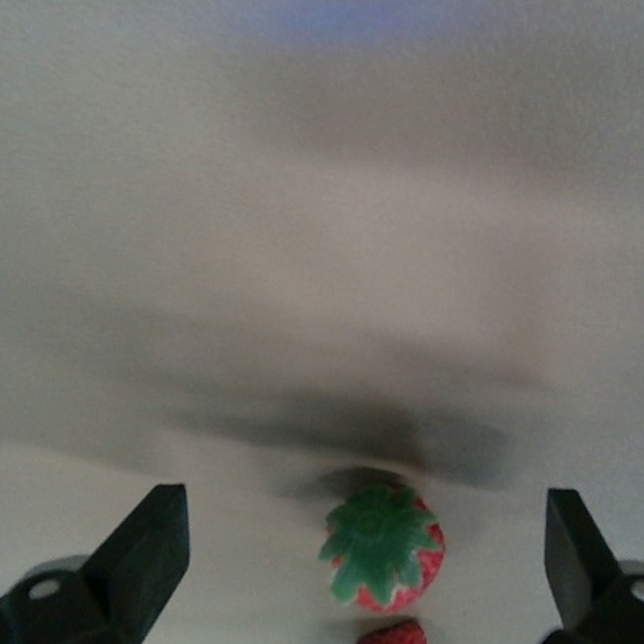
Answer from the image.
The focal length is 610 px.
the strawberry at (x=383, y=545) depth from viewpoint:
15 cm.
